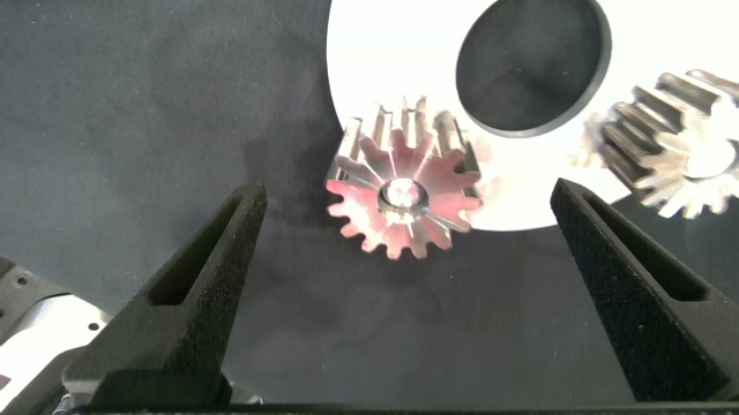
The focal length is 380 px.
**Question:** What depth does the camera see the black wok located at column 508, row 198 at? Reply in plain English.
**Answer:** No black wok in view, so I can't say.

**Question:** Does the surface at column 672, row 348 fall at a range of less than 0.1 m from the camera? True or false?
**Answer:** true

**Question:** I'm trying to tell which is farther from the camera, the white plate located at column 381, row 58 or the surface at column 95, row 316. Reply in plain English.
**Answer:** The surface at column 95, row 316 is further.

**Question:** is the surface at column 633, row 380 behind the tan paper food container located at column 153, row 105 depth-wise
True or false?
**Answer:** This photo doesn't show any tan paper food container.

